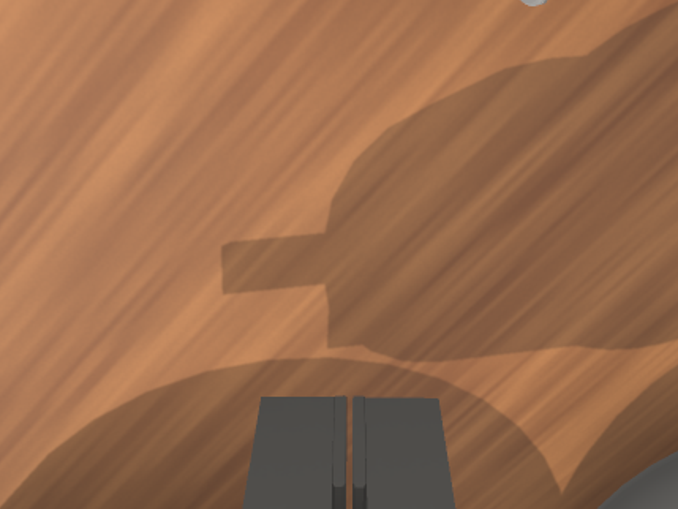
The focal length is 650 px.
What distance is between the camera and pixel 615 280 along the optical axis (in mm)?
149

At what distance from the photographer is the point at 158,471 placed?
0.504 ft

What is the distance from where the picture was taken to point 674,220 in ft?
0.472

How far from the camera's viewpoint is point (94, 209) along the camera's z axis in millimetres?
125

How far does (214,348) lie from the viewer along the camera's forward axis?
0.141m

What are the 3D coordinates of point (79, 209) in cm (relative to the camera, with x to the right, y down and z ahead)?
(-4.9, -0.9, 12.4)

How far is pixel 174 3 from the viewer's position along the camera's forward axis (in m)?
0.111

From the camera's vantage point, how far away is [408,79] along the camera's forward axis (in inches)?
4.83

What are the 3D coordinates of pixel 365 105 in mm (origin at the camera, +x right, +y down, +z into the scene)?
(5, -28, 123)

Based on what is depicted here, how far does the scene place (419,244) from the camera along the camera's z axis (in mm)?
138

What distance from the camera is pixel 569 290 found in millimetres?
148

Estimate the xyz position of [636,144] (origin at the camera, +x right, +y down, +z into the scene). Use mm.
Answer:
(62, -23, 135)
